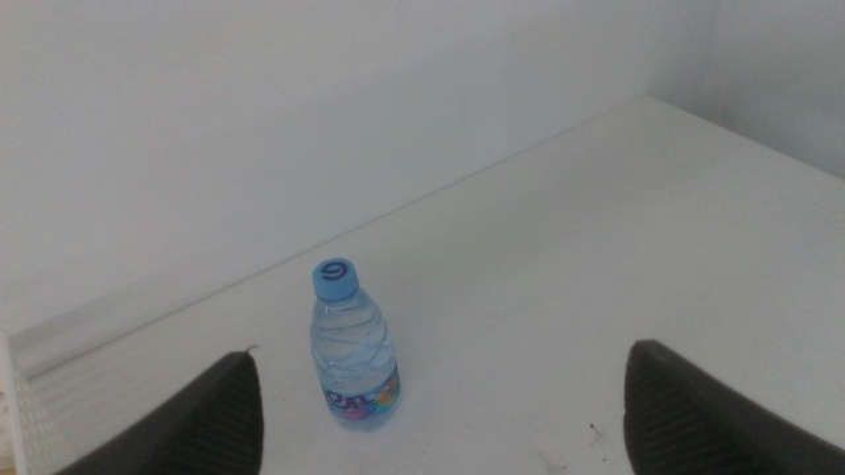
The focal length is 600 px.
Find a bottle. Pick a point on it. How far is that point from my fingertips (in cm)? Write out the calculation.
Where the fingertips would meet: pixel (442, 393), depth ≈ 11.9 cm
Bottle: pixel (353, 346), depth ≈ 43.9 cm
Forward = object depth − fingertip depth = 43.9 − 11.9 = 32.0 cm
Right of the fingertips ≈ -5.5 cm
Down from the fingertips ≈ 4.9 cm
Straight-line distance = √(forward² + right² + down²) = √(32.0² + (-5.5)² + 4.9²) = 32.8 cm
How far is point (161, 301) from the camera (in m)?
0.635
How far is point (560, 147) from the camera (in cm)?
82.6
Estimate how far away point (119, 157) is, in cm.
53.4
